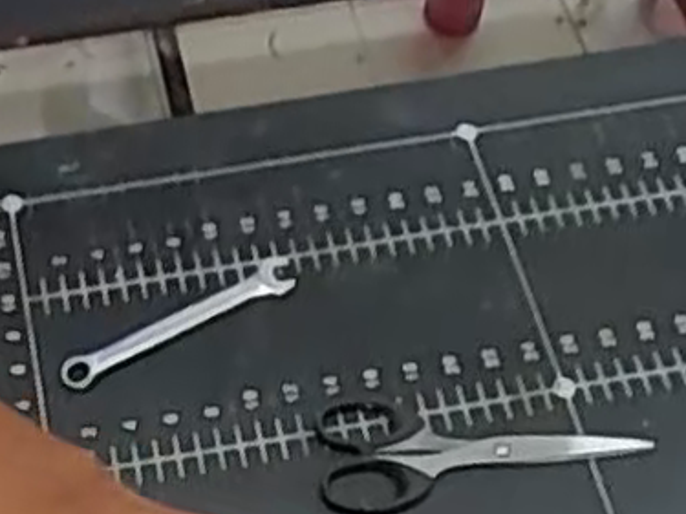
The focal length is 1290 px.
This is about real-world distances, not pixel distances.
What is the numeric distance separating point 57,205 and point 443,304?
0.691ft

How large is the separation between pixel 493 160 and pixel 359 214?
0.08 metres

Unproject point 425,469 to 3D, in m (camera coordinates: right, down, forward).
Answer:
(0.038, 0.099, 0.608)

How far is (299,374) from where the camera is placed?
2.075 feet

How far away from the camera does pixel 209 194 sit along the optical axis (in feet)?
2.27

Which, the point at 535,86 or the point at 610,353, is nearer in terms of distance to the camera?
the point at 610,353

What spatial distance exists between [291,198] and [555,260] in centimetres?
14.1

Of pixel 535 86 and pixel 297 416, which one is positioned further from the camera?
pixel 535 86

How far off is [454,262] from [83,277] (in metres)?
0.19

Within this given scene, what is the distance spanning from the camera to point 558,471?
61.9cm

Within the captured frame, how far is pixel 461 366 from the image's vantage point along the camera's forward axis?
25.44 inches

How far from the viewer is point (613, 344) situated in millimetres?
664

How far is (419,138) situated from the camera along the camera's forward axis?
2.367 feet

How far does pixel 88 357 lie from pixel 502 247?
0.23 m

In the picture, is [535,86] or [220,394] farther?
[535,86]

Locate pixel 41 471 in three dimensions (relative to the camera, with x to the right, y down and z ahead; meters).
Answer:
(-0.097, 0.069, 0.405)

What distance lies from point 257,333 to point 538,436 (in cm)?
14.4

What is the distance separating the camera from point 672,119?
0.74m

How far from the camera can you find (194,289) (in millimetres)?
659

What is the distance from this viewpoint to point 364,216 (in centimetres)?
69.3

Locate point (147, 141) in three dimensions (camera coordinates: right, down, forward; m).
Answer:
(-0.107, -0.063, 0.704)
